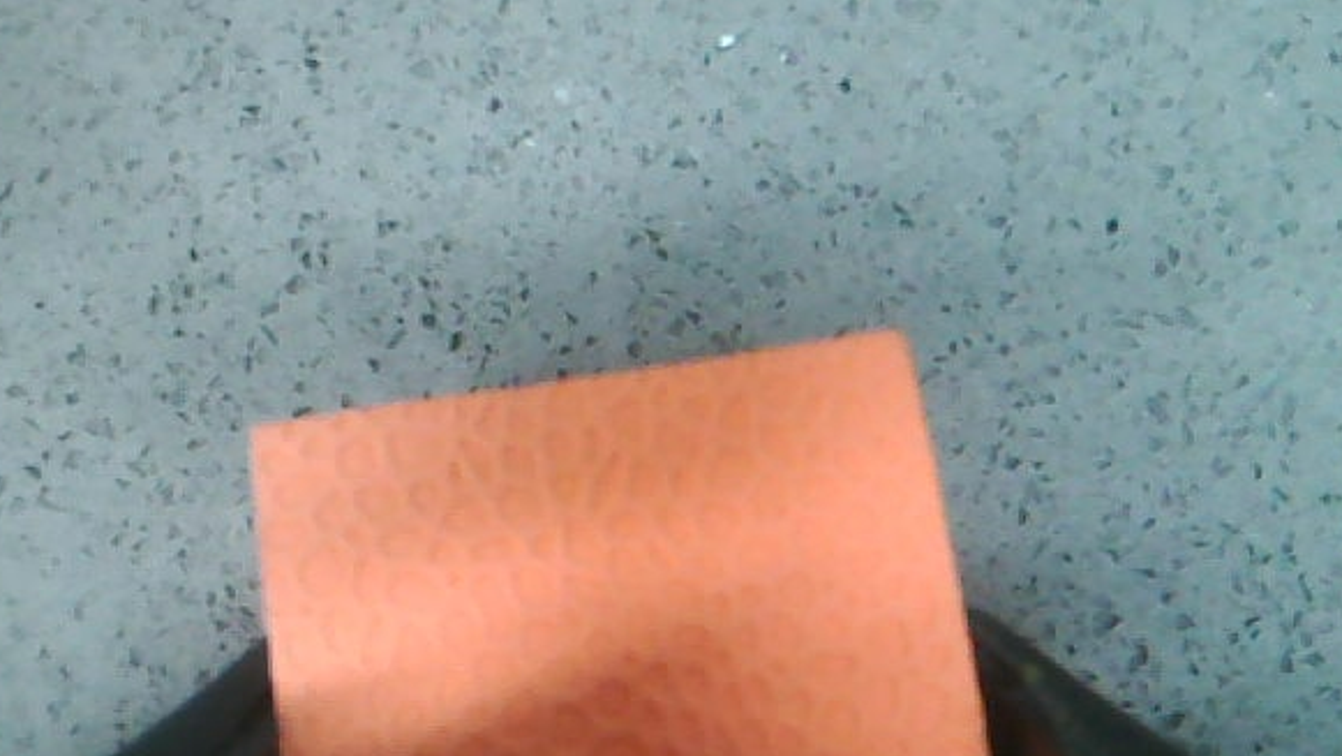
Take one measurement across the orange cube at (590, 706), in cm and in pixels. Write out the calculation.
Physical size ≈ 5.8 cm
Endpoints: (279, 728), (975, 681)
Apparent size = √((975 − 279)² + (728 − 681)²) = 698 px
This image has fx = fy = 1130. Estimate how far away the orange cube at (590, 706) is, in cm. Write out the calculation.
Depth = focal length × physical size ÷ apparent size = 1130 × 5.8 ÷ 698 = 9.4 cm
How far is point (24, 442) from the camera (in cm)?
16.1
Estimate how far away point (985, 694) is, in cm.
9.8
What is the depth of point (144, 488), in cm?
15.9
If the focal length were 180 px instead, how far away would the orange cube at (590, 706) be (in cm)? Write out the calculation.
Depth = focal length × physical size ÷ apparent size = 180 × 5.8 ÷ 698 = 1.5 cm
